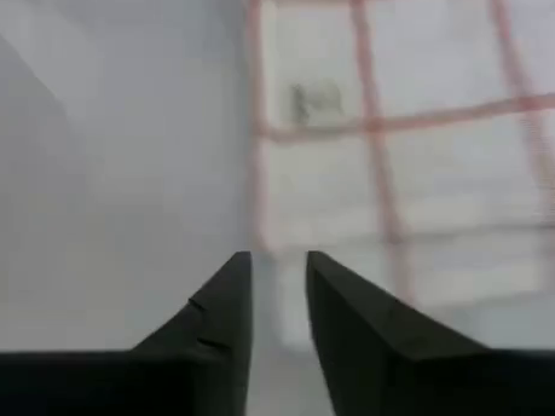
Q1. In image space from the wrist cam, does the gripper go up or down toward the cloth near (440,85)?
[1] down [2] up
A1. 2

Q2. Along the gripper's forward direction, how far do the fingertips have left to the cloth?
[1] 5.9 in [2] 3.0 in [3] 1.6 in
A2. 2

